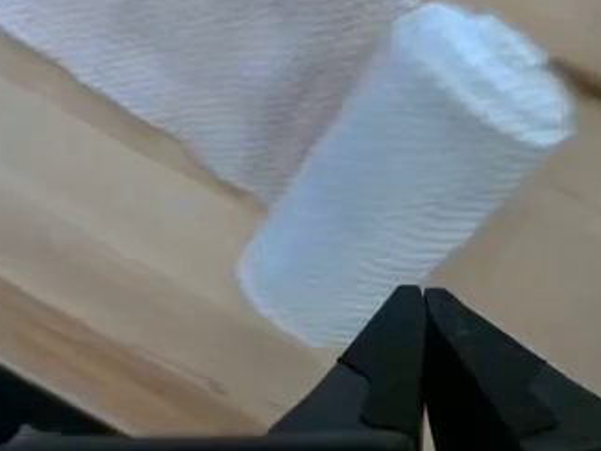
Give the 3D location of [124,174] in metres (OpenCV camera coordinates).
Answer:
(-0.057, -0.017, 0.202)

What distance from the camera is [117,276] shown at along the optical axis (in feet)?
0.745

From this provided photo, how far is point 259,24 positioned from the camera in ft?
0.521

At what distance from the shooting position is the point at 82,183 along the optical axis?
210mm

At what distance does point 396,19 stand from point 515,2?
0.029m

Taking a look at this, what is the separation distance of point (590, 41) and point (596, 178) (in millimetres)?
35

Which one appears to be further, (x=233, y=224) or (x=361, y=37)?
(x=233, y=224)

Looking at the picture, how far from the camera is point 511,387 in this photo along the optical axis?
6.7cm

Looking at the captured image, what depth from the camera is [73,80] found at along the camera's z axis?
0.625ft

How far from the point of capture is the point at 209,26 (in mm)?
164

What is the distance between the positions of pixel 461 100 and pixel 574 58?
3.5 centimetres

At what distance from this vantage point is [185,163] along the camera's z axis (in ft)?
0.625

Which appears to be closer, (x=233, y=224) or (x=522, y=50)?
(x=522, y=50)

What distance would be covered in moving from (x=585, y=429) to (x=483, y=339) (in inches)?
1.00

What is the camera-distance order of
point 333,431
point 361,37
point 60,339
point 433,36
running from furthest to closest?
1. point 60,339
2. point 361,37
3. point 433,36
4. point 333,431

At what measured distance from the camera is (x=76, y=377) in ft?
0.874

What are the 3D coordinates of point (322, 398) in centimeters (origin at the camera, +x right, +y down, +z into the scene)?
(0.3, 1.9, 6.7)

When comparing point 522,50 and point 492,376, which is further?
point 522,50

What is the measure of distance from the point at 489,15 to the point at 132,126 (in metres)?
0.113

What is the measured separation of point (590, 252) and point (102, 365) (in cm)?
19.5

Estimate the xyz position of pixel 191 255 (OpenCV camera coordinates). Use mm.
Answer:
(-36, 10, 209)

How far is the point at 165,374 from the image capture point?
0.803 feet

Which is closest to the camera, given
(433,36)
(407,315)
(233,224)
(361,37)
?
(407,315)
